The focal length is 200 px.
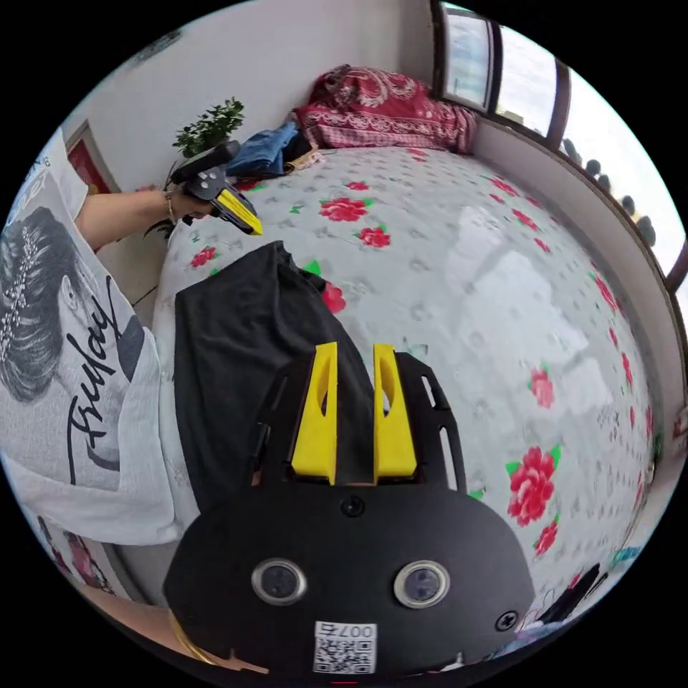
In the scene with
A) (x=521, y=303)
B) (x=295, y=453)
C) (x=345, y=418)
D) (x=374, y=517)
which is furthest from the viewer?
(x=521, y=303)

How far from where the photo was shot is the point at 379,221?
1.300 feet

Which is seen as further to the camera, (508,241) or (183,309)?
(508,241)

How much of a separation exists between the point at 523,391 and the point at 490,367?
0.257 feet

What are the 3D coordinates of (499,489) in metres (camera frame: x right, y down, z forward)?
(0.220, 0.196, 0.194)

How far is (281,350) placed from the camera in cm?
27.1

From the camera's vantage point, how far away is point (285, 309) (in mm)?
297

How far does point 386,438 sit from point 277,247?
1.271 feet

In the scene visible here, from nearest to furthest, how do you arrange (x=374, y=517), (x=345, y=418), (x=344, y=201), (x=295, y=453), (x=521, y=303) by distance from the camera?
(x=374, y=517) → (x=295, y=453) → (x=345, y=418) → (x=521, y=303) → (x=344, y=201)

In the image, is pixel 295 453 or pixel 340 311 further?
pixel 340 311

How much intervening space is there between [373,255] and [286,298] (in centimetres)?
18.1

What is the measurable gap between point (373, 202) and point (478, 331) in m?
0.412

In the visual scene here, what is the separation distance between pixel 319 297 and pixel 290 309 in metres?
0.049

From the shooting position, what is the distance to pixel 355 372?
0.260 m

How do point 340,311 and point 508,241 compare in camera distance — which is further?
point 508,241

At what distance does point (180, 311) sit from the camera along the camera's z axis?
0.293 meters

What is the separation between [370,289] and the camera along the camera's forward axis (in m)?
0.316

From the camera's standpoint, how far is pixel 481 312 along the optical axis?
301mm

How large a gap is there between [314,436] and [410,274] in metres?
0.336

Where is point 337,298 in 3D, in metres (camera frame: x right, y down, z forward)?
(-0.013, -0.086, 0.309)

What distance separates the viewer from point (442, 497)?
0.145ft

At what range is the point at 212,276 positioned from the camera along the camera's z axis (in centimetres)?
33.1

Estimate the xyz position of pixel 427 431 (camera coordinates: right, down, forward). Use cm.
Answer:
(3.1, 2.9, 6.8)
